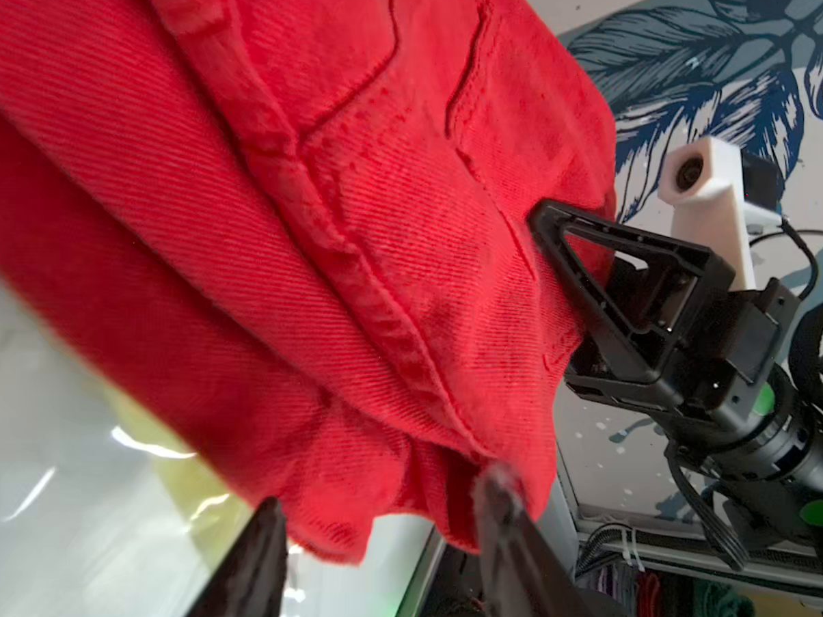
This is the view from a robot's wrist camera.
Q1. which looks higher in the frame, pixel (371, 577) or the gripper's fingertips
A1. The gripper's fingertips

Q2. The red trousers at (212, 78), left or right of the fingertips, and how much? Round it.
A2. Left: 0.04 m

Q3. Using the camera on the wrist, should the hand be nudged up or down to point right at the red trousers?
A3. Up

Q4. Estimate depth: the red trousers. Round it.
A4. 0.10 m

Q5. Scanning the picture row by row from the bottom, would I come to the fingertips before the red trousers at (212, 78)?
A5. Yes

